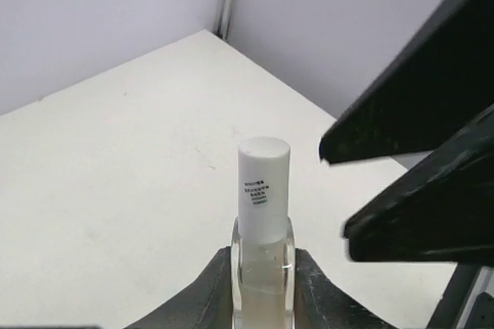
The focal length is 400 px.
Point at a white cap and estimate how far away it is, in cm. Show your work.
Position in the image: (263, 156)
Opposite edges: (264, 137), (264, 243)
Span in pixels = 243 - 137 = 106 px
Real span ≈ 3.3 cm
Distance from the camera = focal length * real span / span in pixels = 400 * 3.3 / 106 = 12.5 cm
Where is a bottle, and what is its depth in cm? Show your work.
Position in the image: (263, 236)
Opposite edges: (232, 237), (293, 237)
Span in pixels = 293 - 232 = 61 px
Real span ≈ 2.0 cm
Distance from the camera = focal length * real span / span in pixels = 400 * 2.0 / 61 = 13.1 cm
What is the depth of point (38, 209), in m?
0.542
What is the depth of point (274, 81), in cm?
83.8
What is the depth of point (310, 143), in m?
0.754
